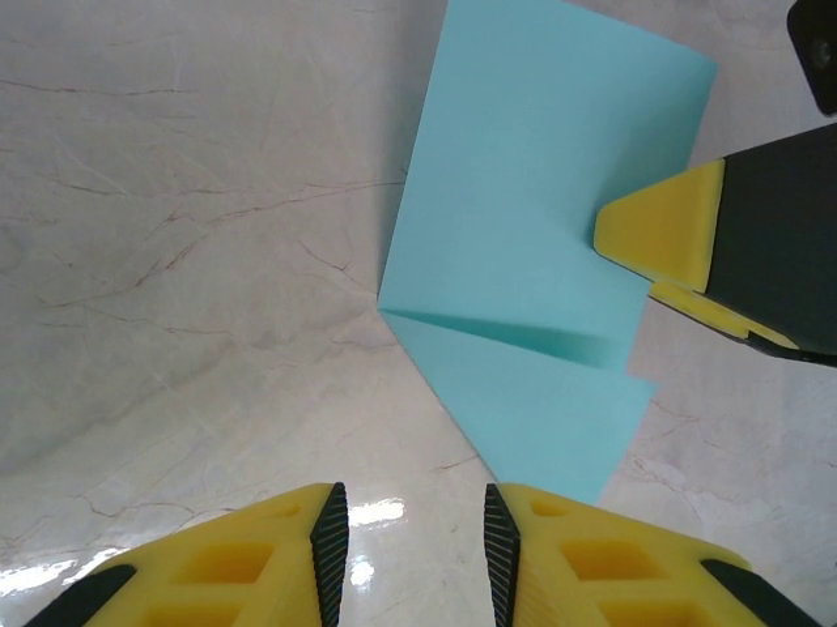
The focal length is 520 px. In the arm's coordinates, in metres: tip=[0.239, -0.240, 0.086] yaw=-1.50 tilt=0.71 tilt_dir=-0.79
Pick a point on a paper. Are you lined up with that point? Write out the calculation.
Paper: pixel (563, 110)
Where the gripper would land if lowered straight down: (285, 432)
Gap right in the picture ≈ 0.074 m
Gap up in the picture ≈ 0.097 m
Picture right, in the arm's axes = (cos(yaw), sin(yaw)) = (cos(-1.50), sin(-1.50)) = (0.071, -0.997)
Picture up, in the arm's axes = (-sin(yaw), cos(yaw)) = (0.997, 0.071)
Move = gap right × picture right + gap up × picture up = 0.074 × (0.071, -0.997) + 0.097 × (0.997, 0.071) = (0.102, -0.067) m
Goal = tip + move = (0.239, -0.240) + (0.102, -0.067) = (0.341, -0.307) m
Distance to move = √(0.102² + (-0.067)²) = 0.122 m
Lined up (within 0.02 m)? 0.122 ≥ 0.02, so no
